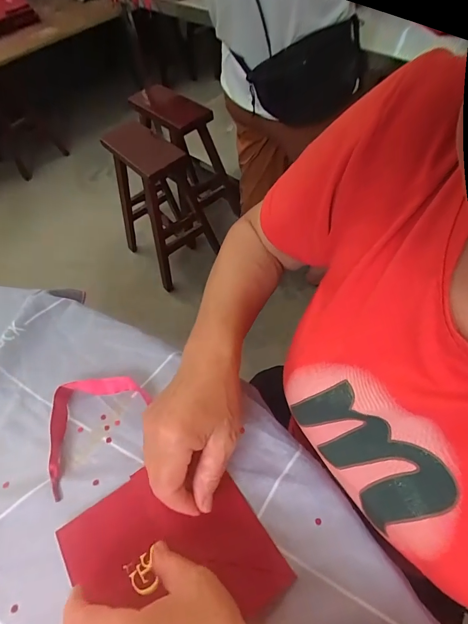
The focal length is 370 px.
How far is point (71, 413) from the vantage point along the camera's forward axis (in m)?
0.369

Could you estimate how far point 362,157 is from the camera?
23.1 centimetres

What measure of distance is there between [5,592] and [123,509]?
106 mm

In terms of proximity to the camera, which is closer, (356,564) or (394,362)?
(394,362)

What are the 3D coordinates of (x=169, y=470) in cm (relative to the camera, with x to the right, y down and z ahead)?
(-4.6, 11.5, 26.4)

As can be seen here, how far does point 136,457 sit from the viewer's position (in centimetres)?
34.0

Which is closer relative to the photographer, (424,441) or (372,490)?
(424,441)

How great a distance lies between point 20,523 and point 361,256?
355mm

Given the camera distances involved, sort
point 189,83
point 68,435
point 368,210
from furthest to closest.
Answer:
1. point 189,83
2. point 68,435
3. point 368,210

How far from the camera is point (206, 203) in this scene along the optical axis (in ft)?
5.622

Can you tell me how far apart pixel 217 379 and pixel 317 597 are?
17.4 centimetres

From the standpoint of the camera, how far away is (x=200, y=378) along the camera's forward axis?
294mm

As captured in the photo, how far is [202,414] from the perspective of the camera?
27.7cm

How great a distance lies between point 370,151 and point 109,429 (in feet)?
1.066

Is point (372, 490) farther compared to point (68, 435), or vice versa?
point (68, 435)

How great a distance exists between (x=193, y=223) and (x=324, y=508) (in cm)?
136.9

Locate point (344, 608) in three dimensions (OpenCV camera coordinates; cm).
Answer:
(7.9, 21.3, 26.3)

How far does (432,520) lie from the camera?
0.245 m

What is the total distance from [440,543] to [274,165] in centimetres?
114.4

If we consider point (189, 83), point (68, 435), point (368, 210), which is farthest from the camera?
point (189, 83)

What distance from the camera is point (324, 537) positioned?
0.953 feet

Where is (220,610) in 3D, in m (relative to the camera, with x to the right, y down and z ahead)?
(-0.008, 0.176, 0.216)

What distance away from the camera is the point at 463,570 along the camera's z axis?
0.232 meters
